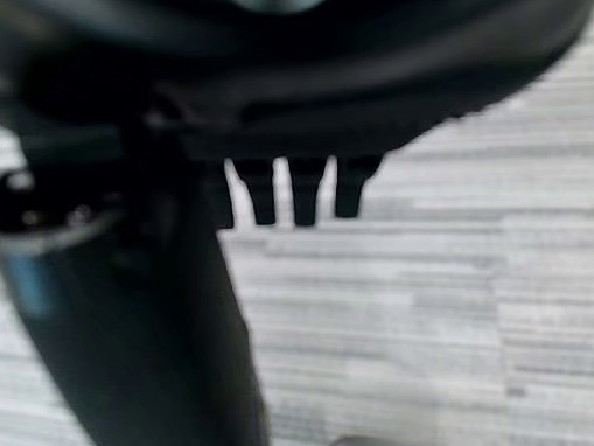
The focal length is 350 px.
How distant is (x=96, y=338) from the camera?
0.06 meters

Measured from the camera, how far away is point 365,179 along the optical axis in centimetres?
11.7

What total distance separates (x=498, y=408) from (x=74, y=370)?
0.59 metres

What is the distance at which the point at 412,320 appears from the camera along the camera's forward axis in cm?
55.9

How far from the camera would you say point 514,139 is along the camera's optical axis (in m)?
0.63

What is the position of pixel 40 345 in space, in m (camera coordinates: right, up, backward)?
(-0.052, -0.025, -0.071)

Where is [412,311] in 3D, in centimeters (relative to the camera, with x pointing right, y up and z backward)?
(18.6, -14.1, -56.4)

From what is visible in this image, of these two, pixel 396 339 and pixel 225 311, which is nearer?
pixel 225 311

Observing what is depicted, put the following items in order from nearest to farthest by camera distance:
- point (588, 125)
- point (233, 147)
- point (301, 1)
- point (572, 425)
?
point (301, 1), point (233, 147), point (572, 425), point (588, 125)

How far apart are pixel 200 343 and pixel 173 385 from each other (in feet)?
0.04

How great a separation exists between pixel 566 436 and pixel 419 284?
0.27 metres

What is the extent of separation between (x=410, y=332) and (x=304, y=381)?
0.19m

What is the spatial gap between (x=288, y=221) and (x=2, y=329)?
0.66 meters

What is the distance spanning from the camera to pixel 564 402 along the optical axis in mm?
487

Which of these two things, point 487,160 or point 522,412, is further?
point 487,160

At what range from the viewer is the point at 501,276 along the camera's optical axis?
55.5 centimetres

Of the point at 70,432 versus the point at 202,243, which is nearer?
the point at 202,243

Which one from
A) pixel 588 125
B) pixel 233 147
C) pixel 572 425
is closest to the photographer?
pixel 233 147

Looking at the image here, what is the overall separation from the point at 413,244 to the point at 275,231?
251mm

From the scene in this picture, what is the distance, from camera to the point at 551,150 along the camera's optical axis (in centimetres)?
60.6

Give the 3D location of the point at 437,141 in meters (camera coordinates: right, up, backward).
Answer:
(0.261, 0.151, -0.656)

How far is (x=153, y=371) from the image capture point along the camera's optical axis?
0.07 meters

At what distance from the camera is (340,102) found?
60mm
